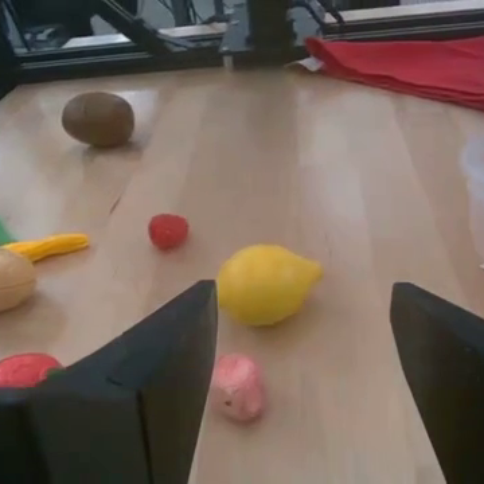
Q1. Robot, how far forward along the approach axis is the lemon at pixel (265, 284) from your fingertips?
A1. approximately 106 mm

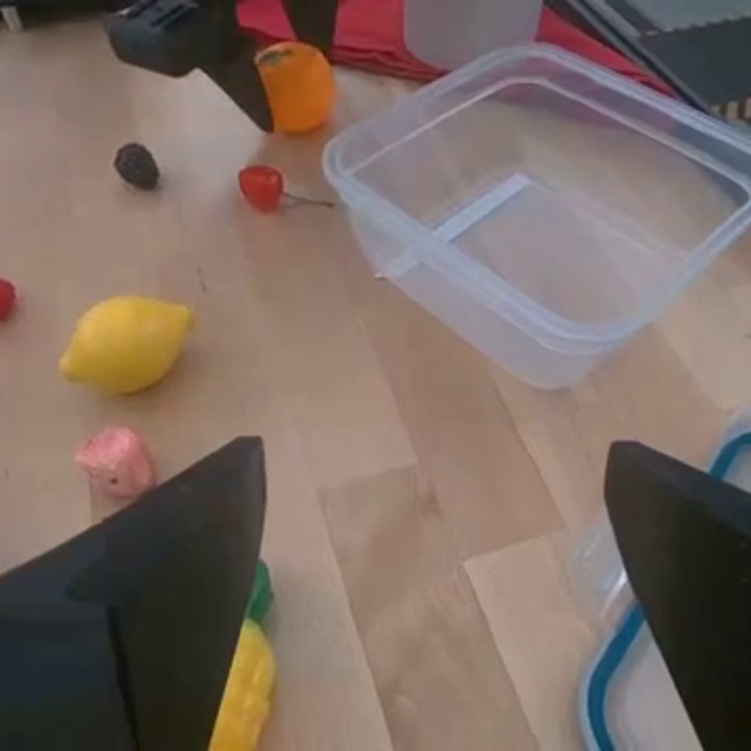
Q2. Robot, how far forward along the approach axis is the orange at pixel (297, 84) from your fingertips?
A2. approximately 362 mm

